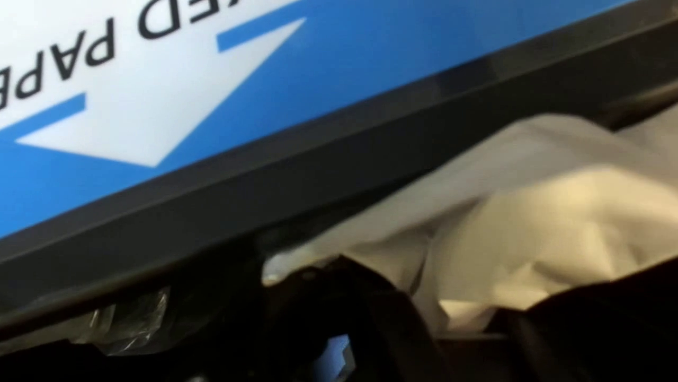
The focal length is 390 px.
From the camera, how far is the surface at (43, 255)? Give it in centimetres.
Maybe 11.2 cm.
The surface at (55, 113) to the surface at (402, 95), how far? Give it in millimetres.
108 mm or so.
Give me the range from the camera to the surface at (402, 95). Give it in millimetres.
I'd estimate 96 mm.
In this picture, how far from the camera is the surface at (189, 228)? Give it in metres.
Somewhere near 0.103 m.
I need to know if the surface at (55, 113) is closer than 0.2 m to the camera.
Yes
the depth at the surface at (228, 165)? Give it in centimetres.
Roughly 10.3 cm from the viewpoint.
